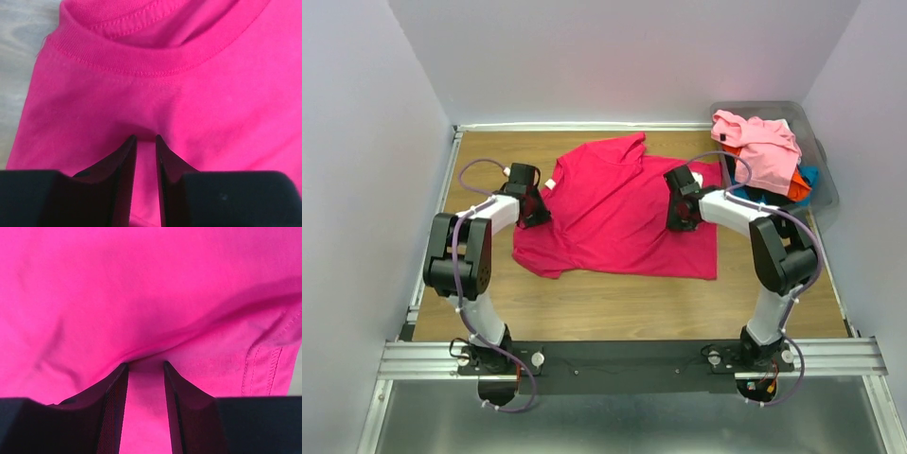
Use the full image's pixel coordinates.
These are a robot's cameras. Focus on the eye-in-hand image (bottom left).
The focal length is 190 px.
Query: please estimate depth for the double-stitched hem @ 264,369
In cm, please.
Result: 14.5cm
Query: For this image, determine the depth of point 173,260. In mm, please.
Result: 119mm
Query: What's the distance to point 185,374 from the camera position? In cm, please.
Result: 15.1cm
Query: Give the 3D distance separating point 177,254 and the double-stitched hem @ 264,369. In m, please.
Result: 0.109m
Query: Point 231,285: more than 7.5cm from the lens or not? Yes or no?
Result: yes
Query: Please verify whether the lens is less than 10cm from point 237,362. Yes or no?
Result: no
